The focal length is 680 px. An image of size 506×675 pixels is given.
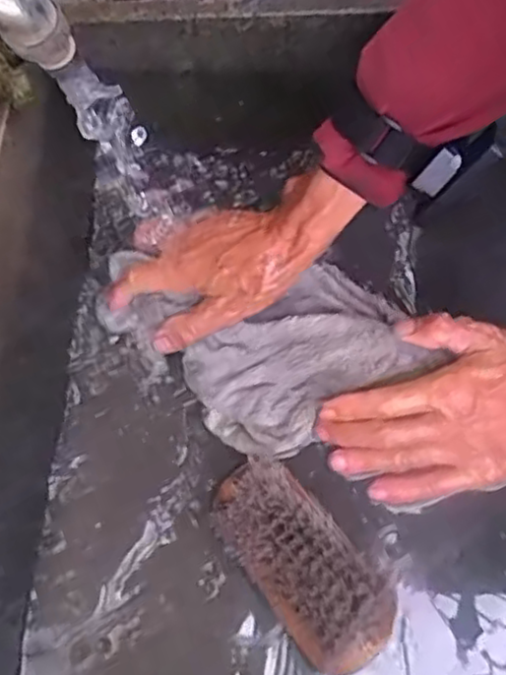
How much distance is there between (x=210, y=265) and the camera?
447 mm

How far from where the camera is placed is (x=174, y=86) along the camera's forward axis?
475 mm

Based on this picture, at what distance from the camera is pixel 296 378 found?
1.547ft

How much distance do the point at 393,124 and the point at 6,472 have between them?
33.9 centimetres

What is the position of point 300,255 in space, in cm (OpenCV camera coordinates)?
(3.2, -5.5, 43.3)

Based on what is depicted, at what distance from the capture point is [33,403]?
1.611 ft

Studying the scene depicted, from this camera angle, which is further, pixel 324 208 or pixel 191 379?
pixel 191 379

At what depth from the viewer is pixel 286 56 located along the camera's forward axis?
17.34 inches

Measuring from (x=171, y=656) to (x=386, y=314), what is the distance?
0.258 m

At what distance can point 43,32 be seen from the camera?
0.221 meters

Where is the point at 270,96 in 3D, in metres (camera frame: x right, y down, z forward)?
(0.014, -0.181, 0.485)

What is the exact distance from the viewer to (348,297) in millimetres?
485

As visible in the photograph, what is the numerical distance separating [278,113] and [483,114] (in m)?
0.192

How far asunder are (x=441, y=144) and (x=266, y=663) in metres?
0.332

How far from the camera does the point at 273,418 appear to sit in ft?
1.543

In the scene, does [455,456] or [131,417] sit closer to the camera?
[455,456]

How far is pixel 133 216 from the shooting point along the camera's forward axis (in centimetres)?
53.9

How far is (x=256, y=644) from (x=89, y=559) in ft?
0.389

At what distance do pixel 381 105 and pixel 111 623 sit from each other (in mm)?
355

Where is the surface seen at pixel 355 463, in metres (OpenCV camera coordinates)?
(0.068, 0.079, 0.455)
